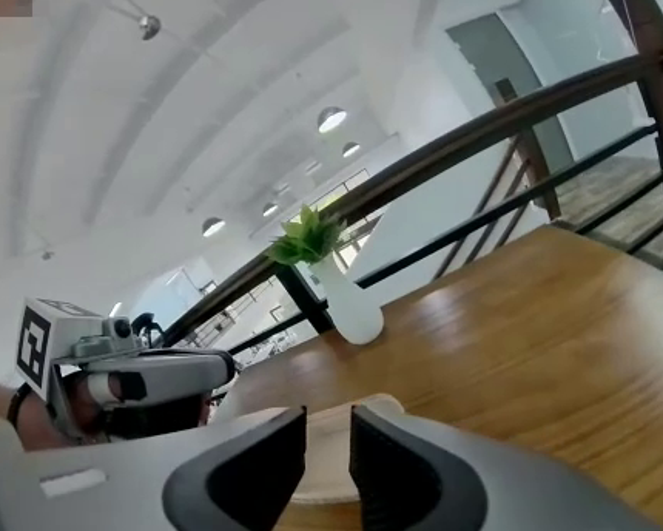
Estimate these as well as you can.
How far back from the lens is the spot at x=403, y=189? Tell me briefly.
Roughly 58.8 cm from the viewpoint.
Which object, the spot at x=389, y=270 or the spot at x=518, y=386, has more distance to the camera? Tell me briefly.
Probably the spot at x=389, y=270.
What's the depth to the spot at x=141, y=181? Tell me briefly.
Roughly 377.8 cm.
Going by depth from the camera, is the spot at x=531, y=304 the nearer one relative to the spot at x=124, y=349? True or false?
False
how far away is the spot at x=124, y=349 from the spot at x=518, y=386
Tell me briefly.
42.3 cm or so.
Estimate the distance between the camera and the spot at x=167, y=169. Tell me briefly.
Looks like 405.8 cm.
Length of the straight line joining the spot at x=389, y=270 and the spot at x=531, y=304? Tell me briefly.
39.9 cm
